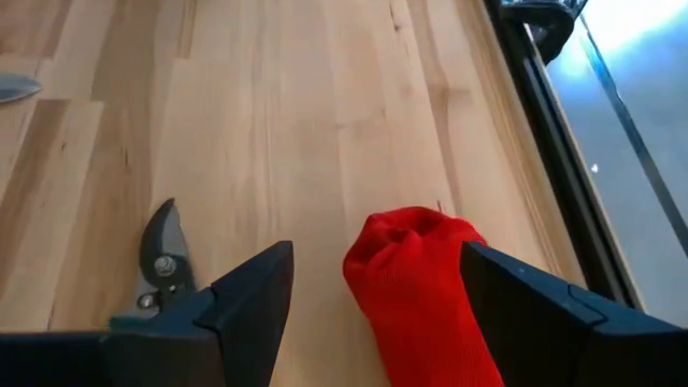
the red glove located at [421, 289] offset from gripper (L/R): right: 0.024 m
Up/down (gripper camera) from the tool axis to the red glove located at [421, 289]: down
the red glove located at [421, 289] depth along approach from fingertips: 0.048 m
